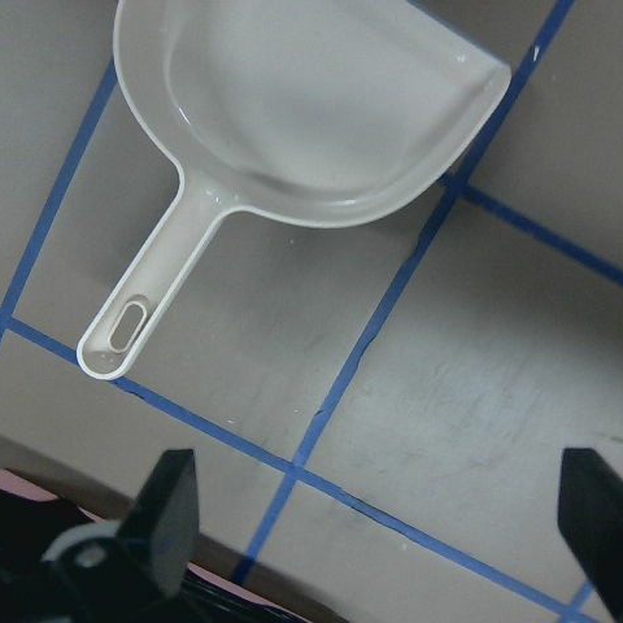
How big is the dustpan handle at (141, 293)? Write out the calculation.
Real span ≈ 13.0 cm
Edge pixels: (87, 373), (217, 184)
Apparent span = √((217 - 87)² + (373 - 184)²) = 229 px
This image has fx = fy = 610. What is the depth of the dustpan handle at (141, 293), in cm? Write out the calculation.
Distance from the camera = focal length × real span / apparent span = 610 × 13.0 / 229 = 34.6 cm
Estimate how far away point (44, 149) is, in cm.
41.5
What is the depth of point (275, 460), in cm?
44.7
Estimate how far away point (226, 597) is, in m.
0.441
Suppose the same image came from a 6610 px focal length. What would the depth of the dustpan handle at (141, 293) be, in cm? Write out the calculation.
Distance from the camera = focal length × real span / apparent span = 6610 × 13.0 / 229 = 375.2 cm
